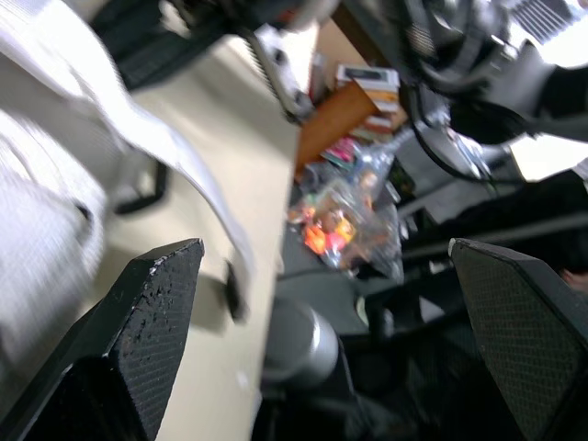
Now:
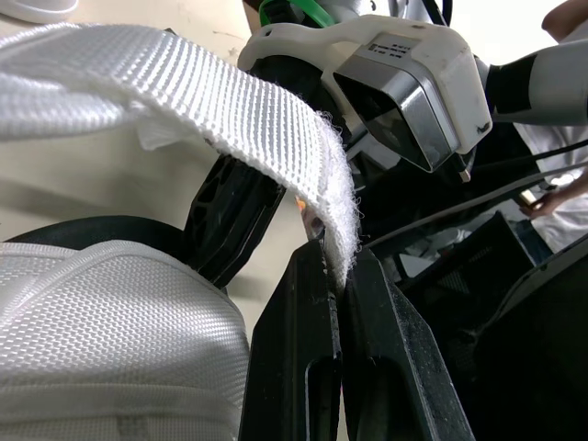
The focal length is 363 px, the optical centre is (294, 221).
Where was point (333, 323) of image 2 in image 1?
on the gripper
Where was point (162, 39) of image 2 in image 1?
out of view
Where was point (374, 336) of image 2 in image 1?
on the gripper
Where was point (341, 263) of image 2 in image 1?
moved
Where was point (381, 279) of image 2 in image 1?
on the gripper
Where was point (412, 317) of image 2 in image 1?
on the gripper
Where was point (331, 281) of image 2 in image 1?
on the gripper
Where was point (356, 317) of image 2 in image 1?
on the gripper
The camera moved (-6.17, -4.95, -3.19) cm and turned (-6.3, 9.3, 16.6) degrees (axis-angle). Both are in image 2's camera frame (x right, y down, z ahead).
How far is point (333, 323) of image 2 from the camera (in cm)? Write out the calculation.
Match in image 1: it moves with the camera, so can't triangulate
Estimated depth: about 6.2 cm
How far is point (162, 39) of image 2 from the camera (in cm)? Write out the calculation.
Match in image 1: out of view, so can't triangulate
Estimated depth: about 7.2 cm
